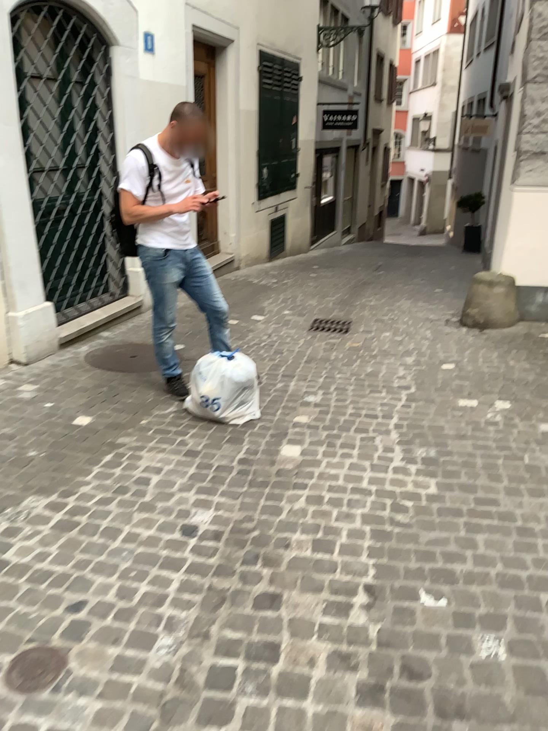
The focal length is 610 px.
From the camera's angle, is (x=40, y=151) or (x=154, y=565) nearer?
(x=154, y=565)

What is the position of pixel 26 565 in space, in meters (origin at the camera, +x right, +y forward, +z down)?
(-0.92, 2.26, 0.75)

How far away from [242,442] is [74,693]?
168 cm

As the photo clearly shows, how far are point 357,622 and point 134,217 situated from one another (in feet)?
8.12

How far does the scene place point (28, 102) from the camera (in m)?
4.23

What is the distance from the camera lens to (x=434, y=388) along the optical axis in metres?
4.01

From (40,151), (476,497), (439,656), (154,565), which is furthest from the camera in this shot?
(40,151)

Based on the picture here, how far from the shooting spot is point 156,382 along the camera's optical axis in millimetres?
4082

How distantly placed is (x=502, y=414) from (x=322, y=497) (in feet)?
4.68

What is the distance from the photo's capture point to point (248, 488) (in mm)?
2830

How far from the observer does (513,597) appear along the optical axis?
2100 mm

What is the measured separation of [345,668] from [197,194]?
2537 millimetres

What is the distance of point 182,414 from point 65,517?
1165 millimetres

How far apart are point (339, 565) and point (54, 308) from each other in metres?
3.56

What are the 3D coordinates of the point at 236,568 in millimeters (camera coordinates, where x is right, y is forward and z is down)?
(-143, 2285, 766)

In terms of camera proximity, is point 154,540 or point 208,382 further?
point 208,382

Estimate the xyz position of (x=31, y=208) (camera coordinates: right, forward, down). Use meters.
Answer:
(-1.71, 4.28, -1.08)

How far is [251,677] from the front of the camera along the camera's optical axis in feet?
5.92

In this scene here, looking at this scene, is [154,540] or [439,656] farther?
[154,540]

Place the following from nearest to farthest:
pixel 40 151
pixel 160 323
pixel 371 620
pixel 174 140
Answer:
pixel 371 620, pixel 174 140, pixel 160 323, pixel 40 151

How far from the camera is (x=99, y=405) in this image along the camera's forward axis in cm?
369

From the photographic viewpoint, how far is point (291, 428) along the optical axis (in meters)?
3.46

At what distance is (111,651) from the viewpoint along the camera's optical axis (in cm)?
190
